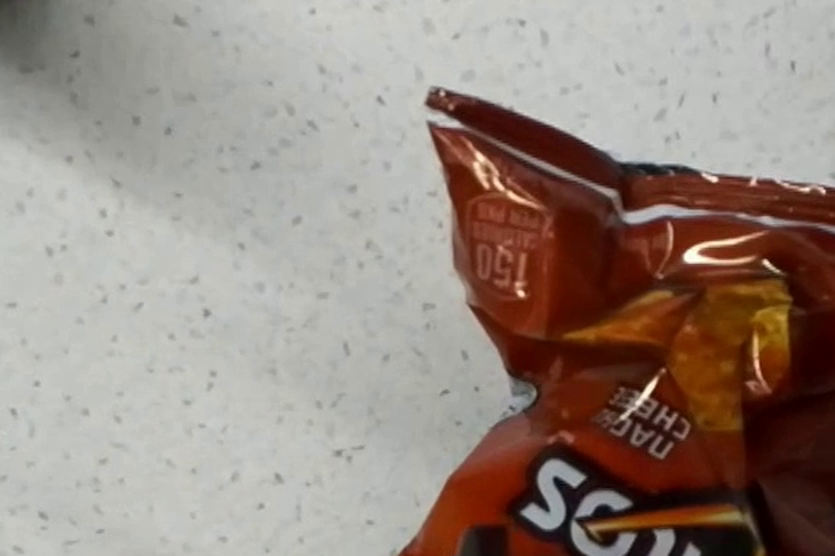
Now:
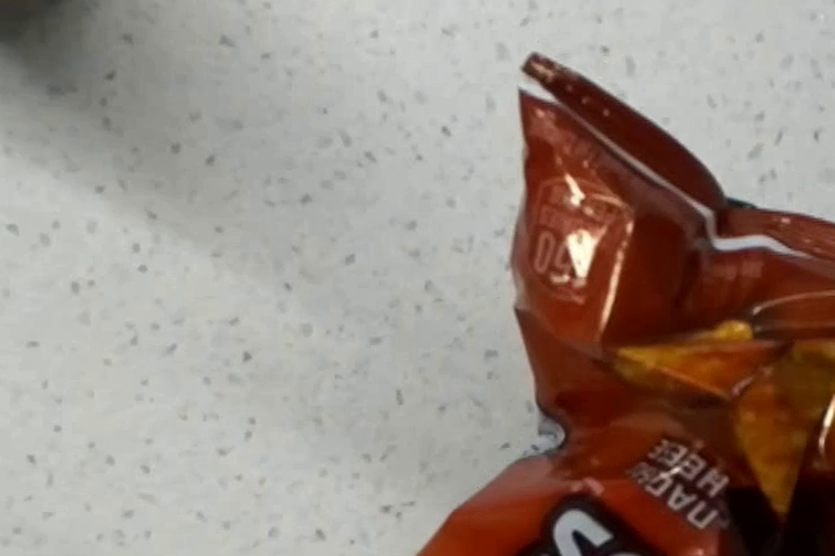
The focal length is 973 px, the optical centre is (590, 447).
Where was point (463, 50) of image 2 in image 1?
[393, 25]
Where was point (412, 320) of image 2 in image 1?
[356, 276]
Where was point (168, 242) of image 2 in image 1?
[132, 207]
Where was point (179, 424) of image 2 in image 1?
[147, 377]
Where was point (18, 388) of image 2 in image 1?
out of view
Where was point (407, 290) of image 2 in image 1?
[350, 248]
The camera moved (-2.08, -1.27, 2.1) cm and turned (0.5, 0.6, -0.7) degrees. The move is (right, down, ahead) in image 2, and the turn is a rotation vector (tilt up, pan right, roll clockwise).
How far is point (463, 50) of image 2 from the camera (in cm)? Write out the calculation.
Match in image 1: (393, 25)
Lens distortion: small
Without the rotation = (393, 25) rotated by (-0.5, -0.6, 0.7) degrees = (388, 32)
Disparity in x = 388 - 463 = -75 px
Pixels from centre = 388 - 590 = -202 px
Depth = (focal length · move right - pixels from centre · move ahead) / disparity = (973 · (-2.08) - (-202) · 2.1) / (-75) = (-2023.84 - (-424.2)) / (-75) = -1599.64 / (-75) = 21.3 cm
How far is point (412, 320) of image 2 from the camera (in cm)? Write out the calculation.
Match in image 1: (356, 276)
Lens distortion: small
Without the rotation = (356, 276) rotated by (-0.5, -0.6, 0.7) degrees = (348, 281)
Disparity in x = 348 - 412 = -64 px
Pixels from centre = 348 - 590 = -242 px
Depth = (focal length · move right - pixels from centre · move ahead) / disparity = (973 · (-2.08) - (-242) · 2.1) / (-64) = (-2023.84 - (-508.2)) / (-64) = -1515.64 / (-64) = 23.7 cm
